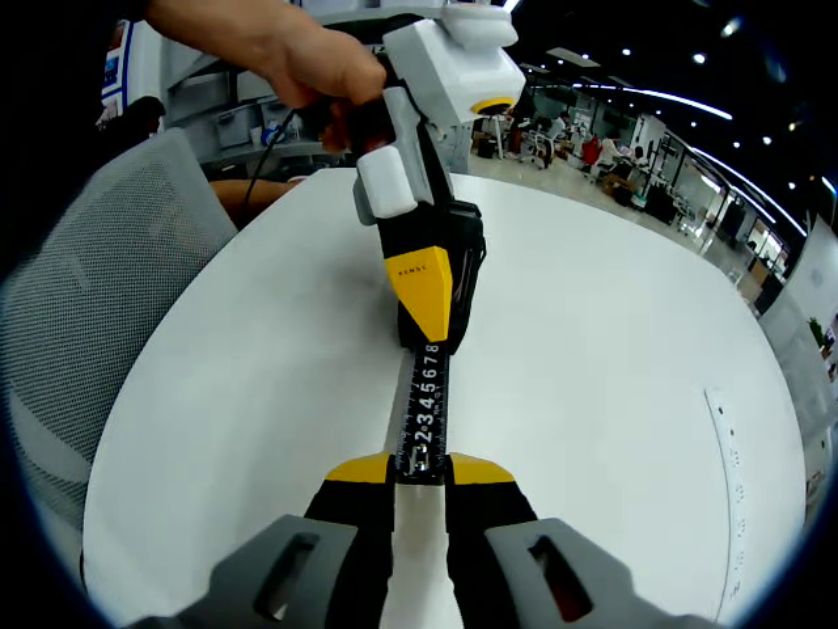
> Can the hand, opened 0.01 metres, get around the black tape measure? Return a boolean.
false
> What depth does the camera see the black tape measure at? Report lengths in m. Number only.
0.119
